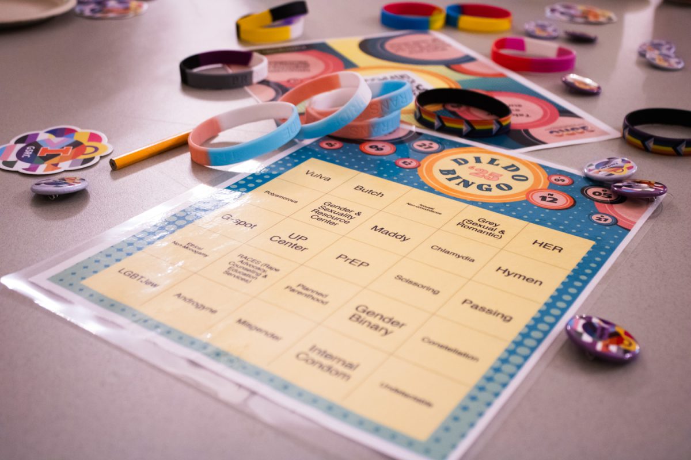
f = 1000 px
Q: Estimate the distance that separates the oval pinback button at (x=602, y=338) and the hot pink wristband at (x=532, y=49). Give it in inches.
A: 16.2 in
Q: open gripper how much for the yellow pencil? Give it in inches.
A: 0.3 in
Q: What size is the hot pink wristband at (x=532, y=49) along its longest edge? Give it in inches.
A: 2.7 in
